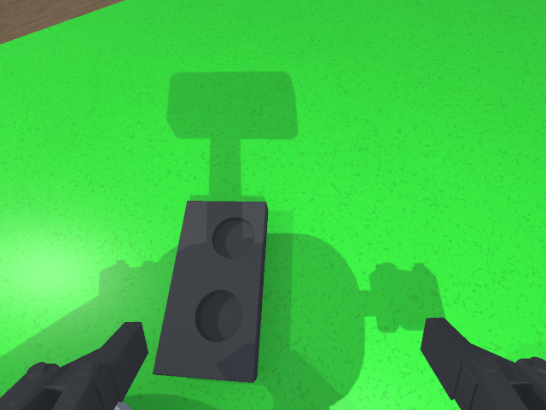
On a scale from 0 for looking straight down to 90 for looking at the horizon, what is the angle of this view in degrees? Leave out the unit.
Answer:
24
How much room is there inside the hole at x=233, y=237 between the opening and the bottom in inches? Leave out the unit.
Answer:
0.2
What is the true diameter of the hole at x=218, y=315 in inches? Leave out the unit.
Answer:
1.0
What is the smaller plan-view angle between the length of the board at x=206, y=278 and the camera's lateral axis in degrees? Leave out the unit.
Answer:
87
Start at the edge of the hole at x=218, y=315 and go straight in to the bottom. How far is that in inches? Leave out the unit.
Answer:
0.3
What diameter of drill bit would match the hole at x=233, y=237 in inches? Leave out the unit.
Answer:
1.0
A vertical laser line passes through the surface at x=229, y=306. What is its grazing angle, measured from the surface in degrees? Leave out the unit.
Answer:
90
